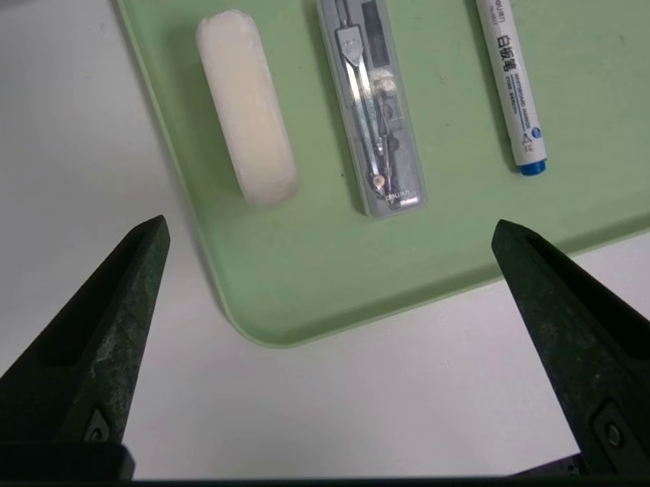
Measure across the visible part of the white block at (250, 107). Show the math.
Actual size: about 2.6 cm
Edge pixels: (219, 116), (277, 100)
Size in the image = sqrt((277 - 219)^2 + (116 - 100)^2) = 60 px
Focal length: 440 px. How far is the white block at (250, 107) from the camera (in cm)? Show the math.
Distance = focal length * actual size / size in the image = 440 * 2.6 / 60 = 19.1 cm
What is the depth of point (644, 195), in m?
0.267
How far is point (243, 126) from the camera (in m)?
0.187
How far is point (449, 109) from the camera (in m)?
0.251
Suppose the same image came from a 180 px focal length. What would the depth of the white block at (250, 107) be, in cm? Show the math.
Distance = focal length * actual size / size in the image = 180 * 2.6 / 60 = 7.8 cm
